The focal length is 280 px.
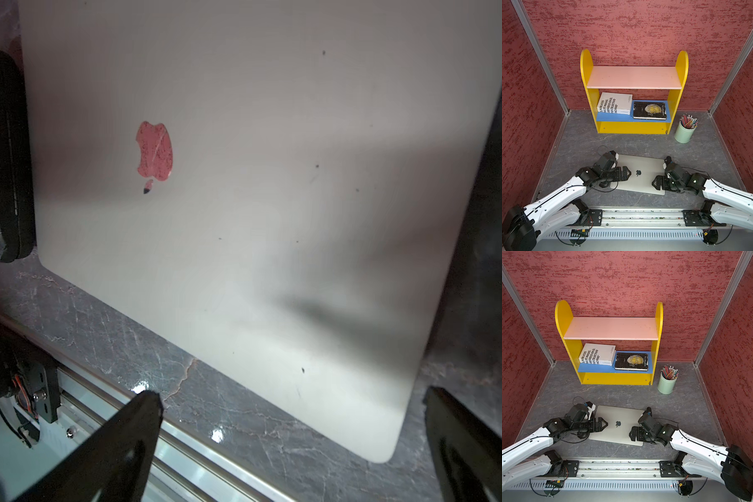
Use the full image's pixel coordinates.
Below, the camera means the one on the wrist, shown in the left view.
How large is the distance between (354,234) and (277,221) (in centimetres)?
3.6

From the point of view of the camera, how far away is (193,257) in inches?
6.39

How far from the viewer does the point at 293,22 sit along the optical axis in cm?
11.0

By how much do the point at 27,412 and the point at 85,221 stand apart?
28.4cm

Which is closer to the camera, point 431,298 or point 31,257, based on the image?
point 431,298

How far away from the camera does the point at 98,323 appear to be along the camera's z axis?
265mm

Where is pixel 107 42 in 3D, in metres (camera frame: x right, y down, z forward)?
(-0.082, -0.113, 0.173)

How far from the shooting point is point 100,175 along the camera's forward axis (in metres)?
0.200

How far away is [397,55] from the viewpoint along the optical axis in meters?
0.092

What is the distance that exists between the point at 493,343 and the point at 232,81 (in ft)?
0.490

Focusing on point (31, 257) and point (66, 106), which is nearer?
point (66, 106)

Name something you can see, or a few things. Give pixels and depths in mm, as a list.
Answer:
- table [260, 431]: 176 mm

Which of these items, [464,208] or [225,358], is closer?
[464,208]

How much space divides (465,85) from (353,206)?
0.169ft

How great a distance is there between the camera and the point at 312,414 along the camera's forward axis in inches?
5.34

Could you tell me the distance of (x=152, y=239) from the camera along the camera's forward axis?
0.180 metres

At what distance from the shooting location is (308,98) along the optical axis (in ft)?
0.367

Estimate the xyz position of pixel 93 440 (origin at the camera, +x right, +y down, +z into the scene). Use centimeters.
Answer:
(-3.8, 4.4, 7.7)
